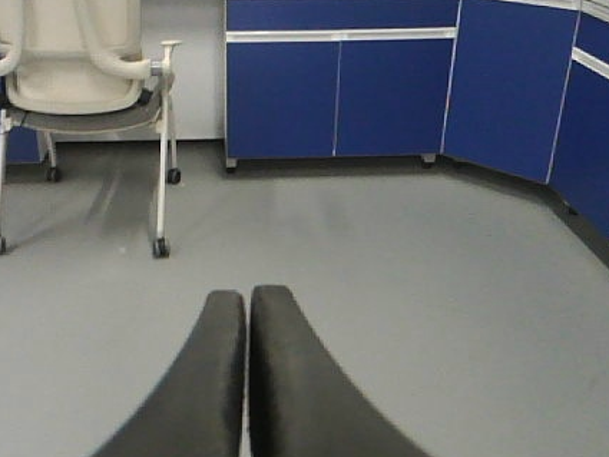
Say whether the spot at pixel 116,175 is located less than 4 feet from the camera that shot this. True or false?
false

Along the viewing direction, how far away is the spot at pixel 605,176, in feet? Tell me briefly.
Roughly 6.8 feet from the viewpoint.

Relative to the camera, is the spot at pixel 175,333 farther off than the spot at pixel 305,17? True or false?
false

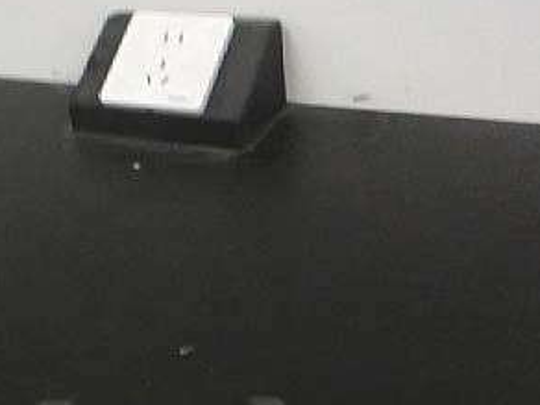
Say whether the spot at pixel 457,36 is located less than 4 feet from the camera that shot this. True or false?
true

Along the viewing direction, how far away is the spot at pixel 256,331, in feet? Tell me briefly.
Roughly 1.6 feet from the viewpoint.

Relative to the camera, is the spot at pixel 402,115 farther off than the spot at pixel 232,287? True or false?
true

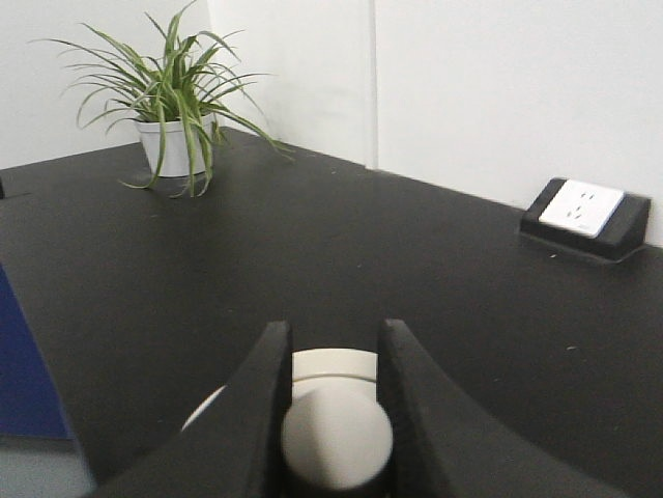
Say whether the spot at pixel 189,363 is located less than 3 feet from the camera that shot this. True or false?
true

Along the viewing direction, how far away is the spot at pixel 322,109, in feet? Tell me briefly.
Roughly 4.2 feet from the viewpoint.

Relative to the camera, is the spot at pixel 566,434 farther off than the spot at pixel 239,437? True or false?
true

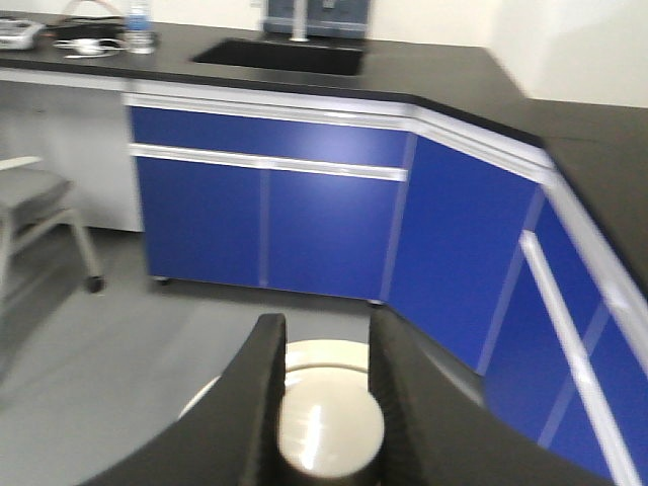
Say whether the spot at pixel 546,339 is located less than 1 foot from the camera that shot this. True or false?
false

Along the viewing direction, how far away is the spot at pixel 229,323, in feet? Tell me briefly.
Roughly 5.3 feet from the viewpoint.

Relative to the camera, is the spot at pixel 37,208 farther off than the spot at pixel 459,29? True or false?
false

